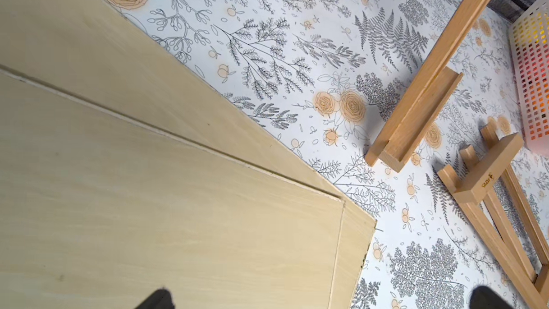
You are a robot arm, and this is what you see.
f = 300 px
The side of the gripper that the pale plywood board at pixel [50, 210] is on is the left.
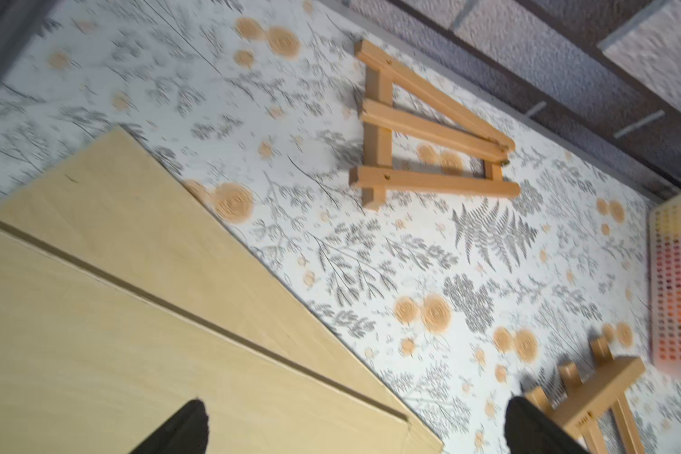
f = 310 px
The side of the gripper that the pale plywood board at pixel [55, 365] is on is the left.
